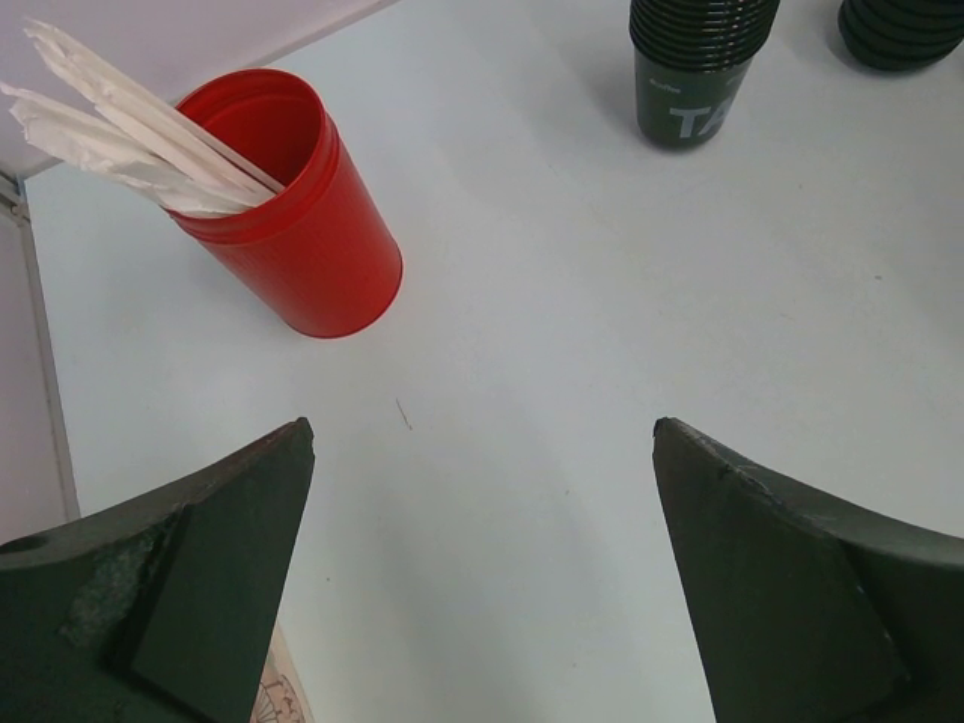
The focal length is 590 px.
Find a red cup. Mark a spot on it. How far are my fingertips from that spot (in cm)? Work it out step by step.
Where the fingertips would meet: at (480, 436), depth ≈ 14.9 cm
Red cup: at (317, 252), depth ≈ 34.7 cm
Forward = object depth - fingertip depth = 34.7 - 14.9 = 19.8 cm
Right of the fingertips ≈ -9.9 cm
Down from the fingertips ≈ -8.5 cm
Distance = sqrt(forward^2 + right^2 + down^2) = sqrt(19.8^2 + (-9.9)^2 + (-8.5)^2) = 23.7 cm
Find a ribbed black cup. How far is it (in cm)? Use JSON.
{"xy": [698, 45], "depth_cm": 35.1}
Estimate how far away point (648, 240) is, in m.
0.43
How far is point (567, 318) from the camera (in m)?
0.42
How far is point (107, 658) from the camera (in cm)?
7.0
